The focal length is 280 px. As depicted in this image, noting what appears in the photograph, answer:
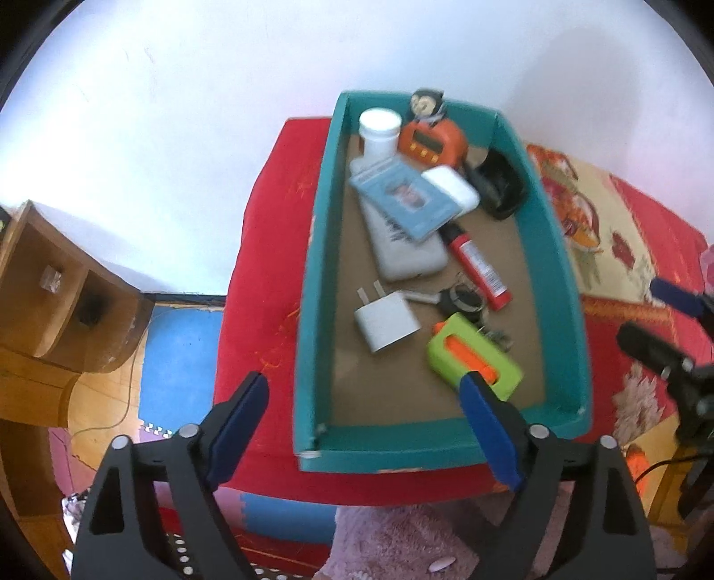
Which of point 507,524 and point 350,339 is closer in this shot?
point 507,524

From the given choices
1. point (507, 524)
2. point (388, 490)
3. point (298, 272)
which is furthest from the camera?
point (298, 272)

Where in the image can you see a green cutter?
[473, 362]

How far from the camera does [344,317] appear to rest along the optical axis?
21.0cm

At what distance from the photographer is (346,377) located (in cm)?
19.6

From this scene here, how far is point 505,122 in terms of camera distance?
0.763 ft

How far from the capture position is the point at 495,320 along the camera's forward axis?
20.4 centimetres

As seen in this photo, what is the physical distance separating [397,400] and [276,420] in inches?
3.77

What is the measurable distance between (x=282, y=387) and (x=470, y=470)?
16.8 cm

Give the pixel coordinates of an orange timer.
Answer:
[431, 141]

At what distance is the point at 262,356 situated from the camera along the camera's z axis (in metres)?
0.22

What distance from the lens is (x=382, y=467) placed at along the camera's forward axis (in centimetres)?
13.7

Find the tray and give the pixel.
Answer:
(315,286)

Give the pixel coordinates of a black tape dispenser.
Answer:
(500, 190)

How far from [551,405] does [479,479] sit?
8.5cm

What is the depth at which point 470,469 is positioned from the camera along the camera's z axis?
0.587ft

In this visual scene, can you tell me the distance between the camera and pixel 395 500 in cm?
17.5

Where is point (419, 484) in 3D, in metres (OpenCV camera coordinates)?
(0.052, 0.132, 0.178)

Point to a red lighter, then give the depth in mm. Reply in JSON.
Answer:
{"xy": [475, 266], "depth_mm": 210}

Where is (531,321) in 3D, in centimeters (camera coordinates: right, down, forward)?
(15.8, 0.8, 20.5)

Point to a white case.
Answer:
(451, 190)

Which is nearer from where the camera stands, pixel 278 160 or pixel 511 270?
pixel 511 270

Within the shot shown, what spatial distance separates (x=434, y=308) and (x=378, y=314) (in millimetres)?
49
